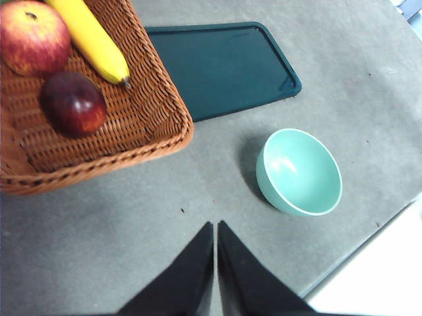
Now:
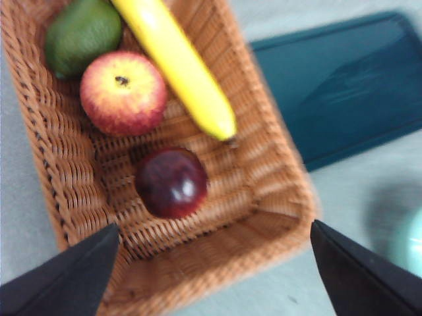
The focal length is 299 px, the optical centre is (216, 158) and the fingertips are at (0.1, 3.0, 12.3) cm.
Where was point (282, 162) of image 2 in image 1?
[168, 93]
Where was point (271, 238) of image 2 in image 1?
[158, 141]
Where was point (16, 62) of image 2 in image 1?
out of view
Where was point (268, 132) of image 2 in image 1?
[155, 72]
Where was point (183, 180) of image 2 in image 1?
[83, 94]
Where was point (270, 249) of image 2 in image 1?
[157, 147]
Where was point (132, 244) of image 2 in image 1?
[36, 161]
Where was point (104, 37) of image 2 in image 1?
out of view
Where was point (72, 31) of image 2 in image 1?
out of view
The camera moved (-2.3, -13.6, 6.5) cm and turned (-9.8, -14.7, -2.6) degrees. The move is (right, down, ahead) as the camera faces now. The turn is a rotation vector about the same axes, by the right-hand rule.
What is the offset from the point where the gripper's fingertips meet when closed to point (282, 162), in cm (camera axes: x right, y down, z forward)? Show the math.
In image 1: (168, 93)
Lens distortion: small
Corrected for the turn = (168, 93) rotated by (9.8, 14.7, 2.6) degrees = (249, 37)
Shift in y = 37 - 162 = -125 px
Pixels from centre = 37 - 158 = -121 px
Depth = (focal length · move down - pixels from centre · move ahead) / shift = (299 · (-13.6) - (-121) · 6.5) / (-125) = (-4066.4 - (-786.5)) / (-125) = -3279.9 / (-125) = 26.2 cm
Right of the camera = (x - centre x) · depth / focal length = (282 - 216) · 26.2 / 299 = 5.8 cm
Down from the camera = (y - centre y) · depth / focal length = (162 - 158) · 26.2 / 299 = 0.4 cm
Offset = (right, down, depth) - fingertips = (5.8, 0.4, 26.2) - (0.1, 3.0, 12.3) = (5.7, -2.6, 13.9) cm
Between the fingers? no
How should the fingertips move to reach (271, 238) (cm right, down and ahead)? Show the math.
In image 1: (158, 141)
Lens distortion: small
Corrected for the turn = (158, 141) rotated by (9.8, 14.7, 2.6) degrees = (237, 88)
Shift in y = 88 - 238 = -150 px
Pixels from centre = 88 - 158 = -70 px
Depth = (focal length · move down - pixels from centre · move ahead) / shift = (299 · (-13.6) - (-70) · 6.5) / (-150) = (-4066.4 - (-455)) / (-150) = -3611.4 / (-150) = 24.1 cm
Right of the camera = (x - centre x) · depth / focal length = (271 - 216) · 24.1 / 299 = 4.4 cm
Down from the camera = (y - centre y) · depth / focal length = (238 - 158) · 24.1 / 299 = 6.4 cm
Offset = (right, down, depth) - fingertips = (4.4, 6.4, 24.1) - (0.1, 3.0, 12.3) = (4.3, 3.4, 11.8) cm
Between the fingers? no
